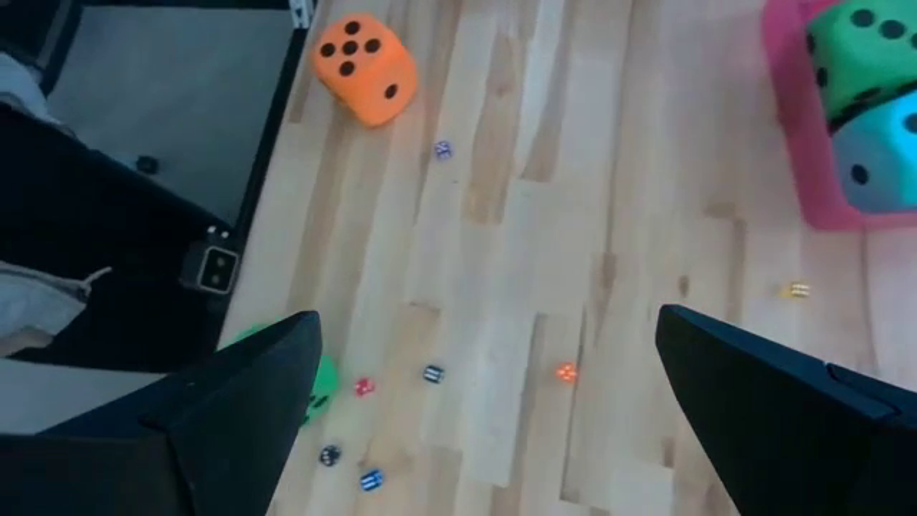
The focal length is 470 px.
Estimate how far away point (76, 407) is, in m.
1.39
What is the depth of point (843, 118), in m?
0.39
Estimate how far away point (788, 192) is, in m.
0.42
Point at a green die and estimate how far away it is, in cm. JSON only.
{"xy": [864, 30], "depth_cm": 36.1}
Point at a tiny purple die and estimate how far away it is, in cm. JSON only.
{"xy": [444, 148], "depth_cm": 48.3}
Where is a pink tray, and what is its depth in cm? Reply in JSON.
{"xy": [828, 214], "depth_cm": 37.8}
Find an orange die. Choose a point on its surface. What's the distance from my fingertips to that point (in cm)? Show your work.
Where the fingertips would meet: at (500, 334), depth ~ 10.9 cm
Orange die: at (364, 66), depth ~ 44.1 cm
Forward = object depth - fingertip depth = 44.1 - 10.9 = 33.2 cm
Right of the fingertips ~ -9.6 cm
Down from the fingertips ~ -19.7 cm
Distance = sqrt(forward**2 + right**2 + down**2) = sqrt(33.2**2 + (-9.6)**2 + (-19.7)**2) = 39.8 cm
